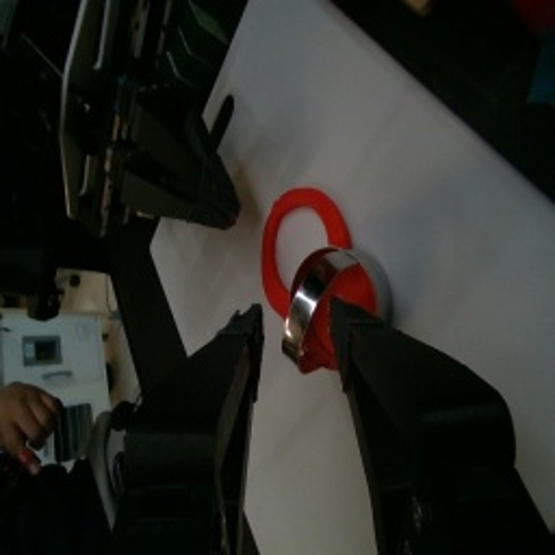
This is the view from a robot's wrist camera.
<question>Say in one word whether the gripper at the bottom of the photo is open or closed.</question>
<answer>open</answer>
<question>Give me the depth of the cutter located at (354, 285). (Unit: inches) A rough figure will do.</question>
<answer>It's about 7 in away.</answer>
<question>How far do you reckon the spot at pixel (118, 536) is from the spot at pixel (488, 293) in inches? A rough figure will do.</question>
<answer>Estimated: 7 in.</answer>
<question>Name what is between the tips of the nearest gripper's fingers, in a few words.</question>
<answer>a shiny metal ring</answer>
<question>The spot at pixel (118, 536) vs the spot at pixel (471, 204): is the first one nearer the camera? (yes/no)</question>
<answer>yes</answer>
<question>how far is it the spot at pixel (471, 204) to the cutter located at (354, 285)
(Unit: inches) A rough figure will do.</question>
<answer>I'd say 3 in.</answer>
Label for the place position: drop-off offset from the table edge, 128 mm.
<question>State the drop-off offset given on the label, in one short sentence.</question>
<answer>The drop-off offset is 128 mm.</answer>
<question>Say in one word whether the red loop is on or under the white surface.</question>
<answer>on</answer>
